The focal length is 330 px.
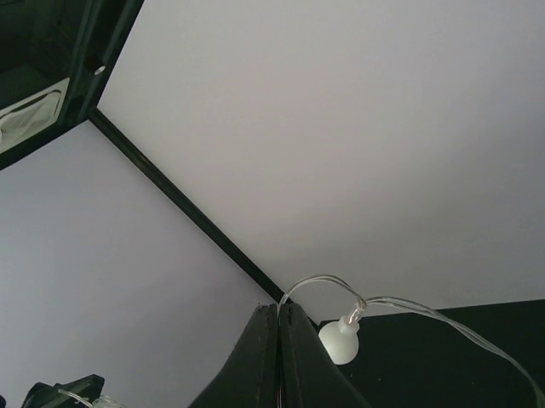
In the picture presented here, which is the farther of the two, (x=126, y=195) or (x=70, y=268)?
(x=126, y=195)

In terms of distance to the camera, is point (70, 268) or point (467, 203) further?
point (70, 268)

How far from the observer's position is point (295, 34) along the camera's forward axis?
1.738 ft

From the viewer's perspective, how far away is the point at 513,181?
21.03 inches

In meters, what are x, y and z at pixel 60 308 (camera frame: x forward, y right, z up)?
(0.720, -0.457, -0.226)

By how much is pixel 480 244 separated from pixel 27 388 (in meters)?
0.927

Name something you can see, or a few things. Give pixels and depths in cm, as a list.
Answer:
- bulb (339, 342): 12.2 cm

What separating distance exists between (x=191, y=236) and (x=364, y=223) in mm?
502

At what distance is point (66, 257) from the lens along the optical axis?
759mm

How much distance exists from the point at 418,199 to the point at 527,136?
0.653ft

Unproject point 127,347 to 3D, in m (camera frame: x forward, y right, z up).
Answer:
(0.781, -0.335, -0.336)

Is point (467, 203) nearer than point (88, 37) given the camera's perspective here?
Yes

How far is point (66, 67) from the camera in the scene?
10.795ft

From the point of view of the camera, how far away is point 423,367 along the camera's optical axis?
2.395 ft

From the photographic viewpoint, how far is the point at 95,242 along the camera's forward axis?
0.806 meters

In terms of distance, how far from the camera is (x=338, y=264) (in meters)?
0.868

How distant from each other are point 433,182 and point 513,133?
0.470 ft

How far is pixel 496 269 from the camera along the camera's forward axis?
2.173 feet
